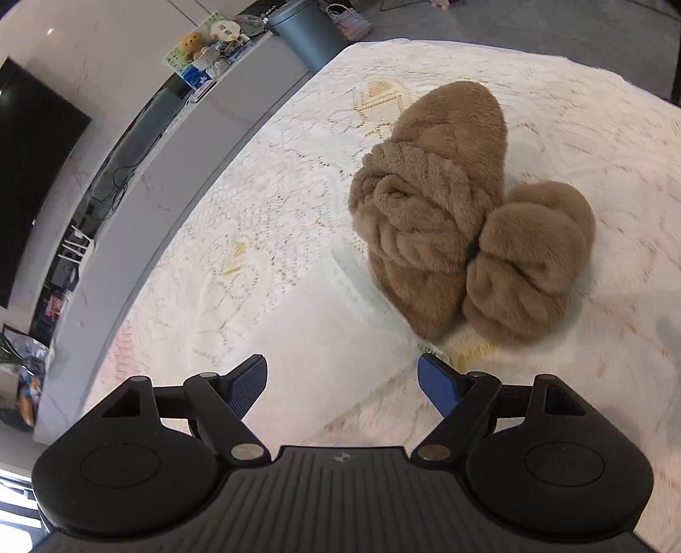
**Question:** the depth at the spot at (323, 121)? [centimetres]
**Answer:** roughly 29.5 cm

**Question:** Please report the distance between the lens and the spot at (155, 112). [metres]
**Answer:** roughly 1.269 m

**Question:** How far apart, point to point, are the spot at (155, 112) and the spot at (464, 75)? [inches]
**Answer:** roughly 65.3 in

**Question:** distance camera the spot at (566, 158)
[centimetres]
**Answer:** roughly 14.9 cm

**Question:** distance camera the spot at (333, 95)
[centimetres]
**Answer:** roughly 31.1 cm

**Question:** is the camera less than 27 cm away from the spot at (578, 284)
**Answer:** yes

